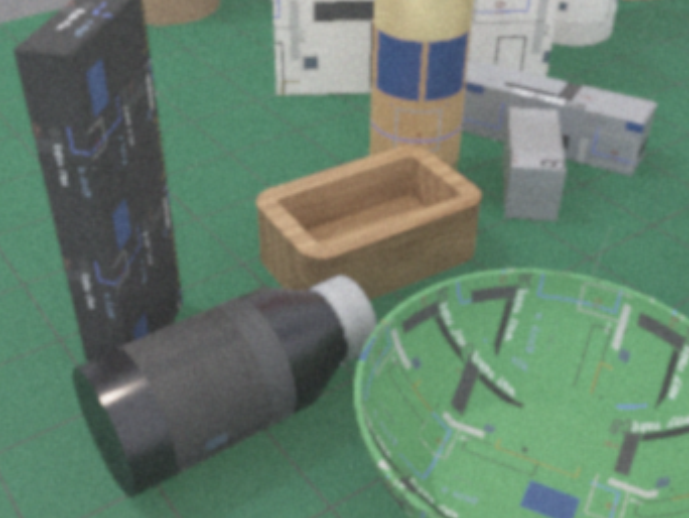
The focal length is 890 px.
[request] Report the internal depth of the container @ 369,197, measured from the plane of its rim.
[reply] 2.2 cm.
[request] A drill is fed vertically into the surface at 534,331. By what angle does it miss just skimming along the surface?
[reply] 34 degrees.
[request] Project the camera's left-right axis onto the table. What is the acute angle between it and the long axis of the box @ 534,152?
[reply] 83 degrees.
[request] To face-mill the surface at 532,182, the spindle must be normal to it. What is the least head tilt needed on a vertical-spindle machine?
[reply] 90 degrees.
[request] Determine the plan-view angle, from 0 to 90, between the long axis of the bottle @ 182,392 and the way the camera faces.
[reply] 54 degrees.
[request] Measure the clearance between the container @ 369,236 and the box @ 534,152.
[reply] 2.6 cm.
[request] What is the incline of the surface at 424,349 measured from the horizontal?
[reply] 59 degrees.
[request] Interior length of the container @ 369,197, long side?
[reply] 7.1 cm.
